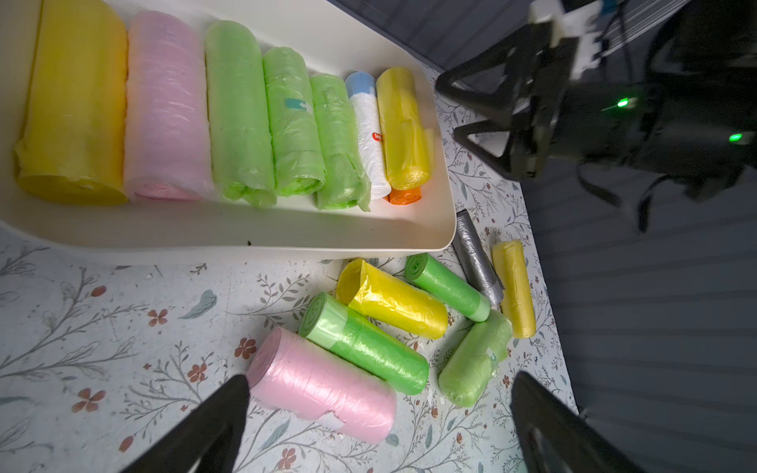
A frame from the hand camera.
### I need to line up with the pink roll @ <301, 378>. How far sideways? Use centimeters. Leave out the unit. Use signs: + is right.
-6

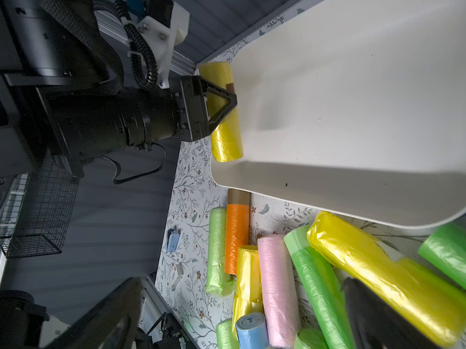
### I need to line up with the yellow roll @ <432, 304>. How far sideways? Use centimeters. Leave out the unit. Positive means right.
16

